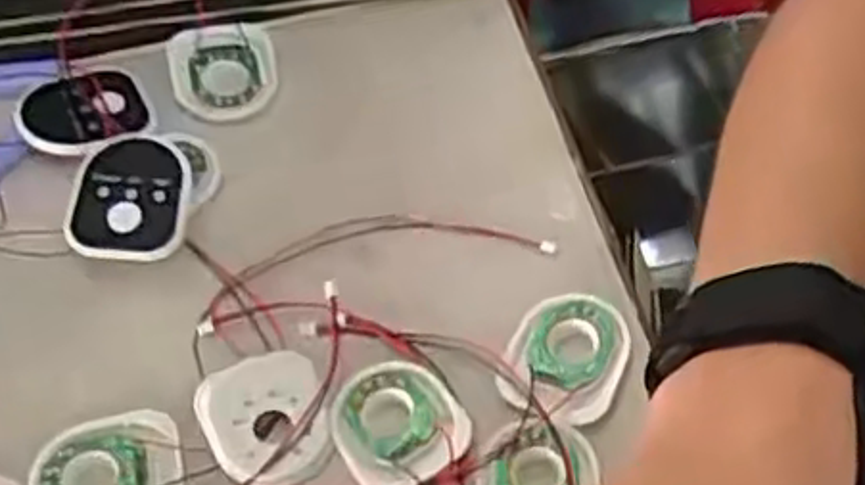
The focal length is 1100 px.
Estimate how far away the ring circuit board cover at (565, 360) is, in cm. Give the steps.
Edges: (592, 294), (551, 417)
Real size ≈ 5.5 cm
Size in pixels = √((592 - 551)² + (417 - 294)²) = 130 px
Distance from the camera = focal length × real size / size in pixels = 1100 × 5.5 / 130 = 46.5 cm
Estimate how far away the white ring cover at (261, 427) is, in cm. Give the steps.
Edges: (261, 353), (261, 484)
Real size ≈ 5.4 cm
Size in pixels = 484 - 353 = 131 px
Distance from the camera = focal length × real size / size in pixels = 1100 × 5.4 / 131 = 45.3 cm
